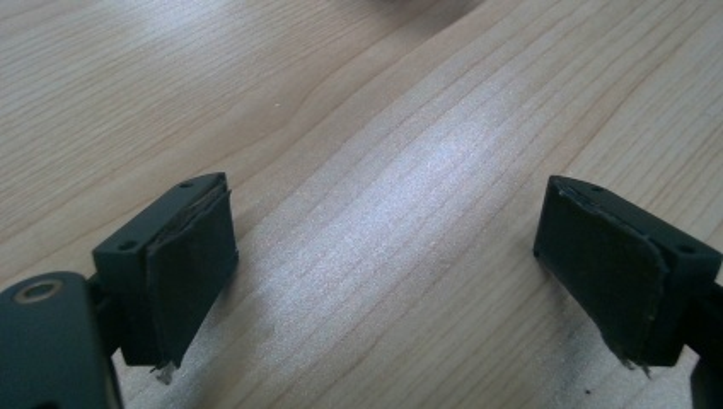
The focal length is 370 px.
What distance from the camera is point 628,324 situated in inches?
2.68

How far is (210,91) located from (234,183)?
3.7 centimetres

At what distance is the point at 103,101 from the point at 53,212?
0.04 metres

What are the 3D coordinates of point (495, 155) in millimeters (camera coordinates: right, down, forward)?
(42, -15, 115)

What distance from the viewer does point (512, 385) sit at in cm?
8.9

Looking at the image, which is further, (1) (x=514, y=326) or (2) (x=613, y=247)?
(1) (x=514, y=326)

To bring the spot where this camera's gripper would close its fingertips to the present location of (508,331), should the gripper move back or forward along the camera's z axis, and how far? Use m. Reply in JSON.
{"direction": "back", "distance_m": 0.018}

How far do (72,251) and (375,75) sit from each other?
10.5 cm

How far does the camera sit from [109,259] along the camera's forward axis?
0.197 feet

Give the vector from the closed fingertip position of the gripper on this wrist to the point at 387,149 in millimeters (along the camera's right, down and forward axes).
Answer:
(-2, -19, 4)

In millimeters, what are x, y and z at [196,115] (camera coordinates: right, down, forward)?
(-53, -29, 119)

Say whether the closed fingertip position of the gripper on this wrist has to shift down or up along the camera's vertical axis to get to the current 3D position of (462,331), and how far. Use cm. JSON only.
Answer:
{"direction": "down", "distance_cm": 3.0}

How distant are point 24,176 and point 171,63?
0.184ft

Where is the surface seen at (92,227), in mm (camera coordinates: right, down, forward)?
(-75, 6, 103)

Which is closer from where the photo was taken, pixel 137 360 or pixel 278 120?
pixel 137 360

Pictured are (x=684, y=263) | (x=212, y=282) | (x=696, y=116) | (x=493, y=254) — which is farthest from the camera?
(x=696, y=116)

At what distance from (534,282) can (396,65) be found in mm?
83

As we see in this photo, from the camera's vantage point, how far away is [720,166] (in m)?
0.12

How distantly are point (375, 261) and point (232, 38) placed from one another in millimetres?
96

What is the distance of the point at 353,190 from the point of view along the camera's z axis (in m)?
0.11

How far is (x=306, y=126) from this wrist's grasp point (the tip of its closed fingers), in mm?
39

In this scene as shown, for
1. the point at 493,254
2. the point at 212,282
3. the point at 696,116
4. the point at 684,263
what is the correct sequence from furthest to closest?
the point at 696,116
the point at 493,254
the point at 212,282
the point at 684,263

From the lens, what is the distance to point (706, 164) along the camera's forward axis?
115mm

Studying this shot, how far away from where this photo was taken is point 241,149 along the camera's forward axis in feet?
0.38

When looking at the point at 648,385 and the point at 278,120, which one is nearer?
the point at 648,385

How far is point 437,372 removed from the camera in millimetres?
90

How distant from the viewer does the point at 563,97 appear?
12.5 cm
